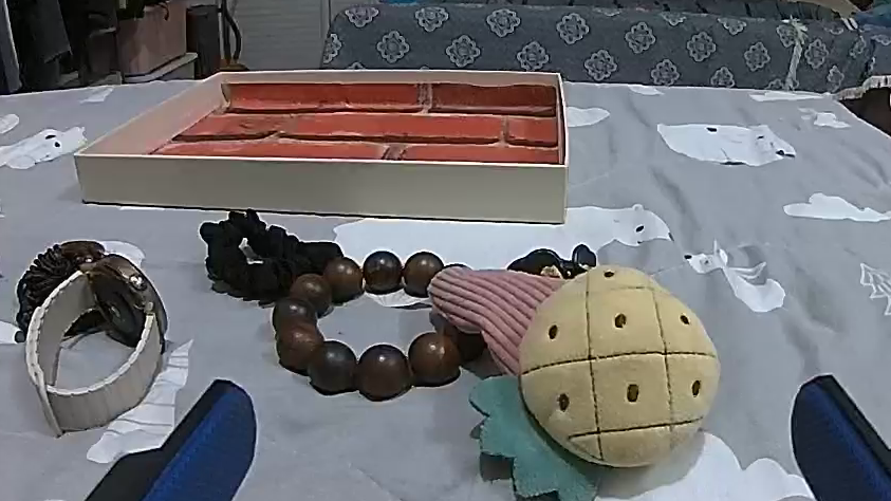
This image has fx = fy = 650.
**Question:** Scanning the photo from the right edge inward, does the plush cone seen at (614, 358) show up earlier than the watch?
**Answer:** yes

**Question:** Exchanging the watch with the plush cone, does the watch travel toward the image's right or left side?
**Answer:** right

